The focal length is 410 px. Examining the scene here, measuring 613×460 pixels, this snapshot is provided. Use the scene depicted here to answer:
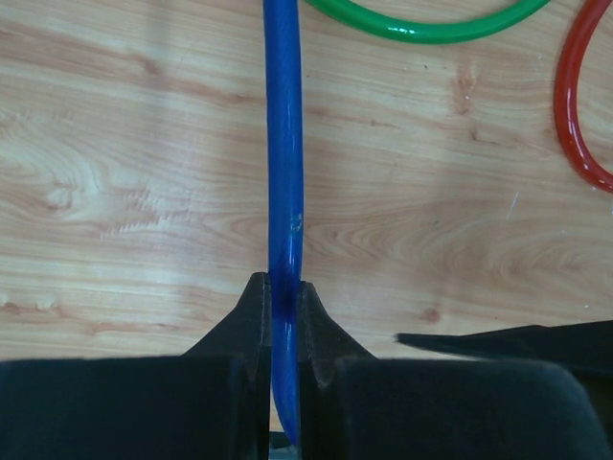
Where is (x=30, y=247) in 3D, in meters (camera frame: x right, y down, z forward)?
(-0.181, 0.012, 0.262)

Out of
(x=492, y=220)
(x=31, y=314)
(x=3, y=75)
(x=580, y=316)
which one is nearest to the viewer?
(x=3, y=75)

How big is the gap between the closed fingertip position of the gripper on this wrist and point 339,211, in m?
0.154

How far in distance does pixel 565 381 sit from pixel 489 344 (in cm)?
15.7

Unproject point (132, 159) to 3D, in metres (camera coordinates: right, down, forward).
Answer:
(-0.112, -0.045, 0.261)

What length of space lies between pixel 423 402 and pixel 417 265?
0.973ft

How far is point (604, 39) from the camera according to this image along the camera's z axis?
304mm

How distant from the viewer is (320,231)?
29.8 cm

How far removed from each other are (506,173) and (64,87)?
30.8cm

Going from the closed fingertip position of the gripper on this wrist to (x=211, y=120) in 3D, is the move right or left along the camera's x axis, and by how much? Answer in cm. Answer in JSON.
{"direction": "left", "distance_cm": 5.5}

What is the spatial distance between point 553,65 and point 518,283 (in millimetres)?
166

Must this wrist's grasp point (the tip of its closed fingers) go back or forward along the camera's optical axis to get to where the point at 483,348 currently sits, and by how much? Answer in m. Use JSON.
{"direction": "forward", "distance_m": 0.030}

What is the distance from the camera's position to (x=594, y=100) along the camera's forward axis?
31.4 centimetres

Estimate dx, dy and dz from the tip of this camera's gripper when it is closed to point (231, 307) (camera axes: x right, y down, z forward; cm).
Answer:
(-4.8, 3.6, 15.0)

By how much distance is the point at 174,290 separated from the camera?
288 mm

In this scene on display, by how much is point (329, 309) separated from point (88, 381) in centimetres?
28.8

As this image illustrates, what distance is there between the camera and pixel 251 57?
26.0 centimetres

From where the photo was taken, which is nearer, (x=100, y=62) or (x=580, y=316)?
(x=100, y=62)

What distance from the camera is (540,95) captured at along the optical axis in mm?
304

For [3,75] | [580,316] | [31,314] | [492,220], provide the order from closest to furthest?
[3,75] → [31,314] → [492,220] → [580,316]

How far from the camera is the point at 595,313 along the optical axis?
14.37 inches

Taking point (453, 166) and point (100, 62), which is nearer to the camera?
point (100, 62)

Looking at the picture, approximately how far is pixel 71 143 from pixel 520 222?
1.072 ft

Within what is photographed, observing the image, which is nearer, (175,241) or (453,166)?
(175,241)

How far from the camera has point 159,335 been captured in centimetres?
29.4

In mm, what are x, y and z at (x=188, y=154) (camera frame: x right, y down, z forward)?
(-77, -49, 267)

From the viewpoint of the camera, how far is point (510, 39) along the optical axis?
0.290 meters
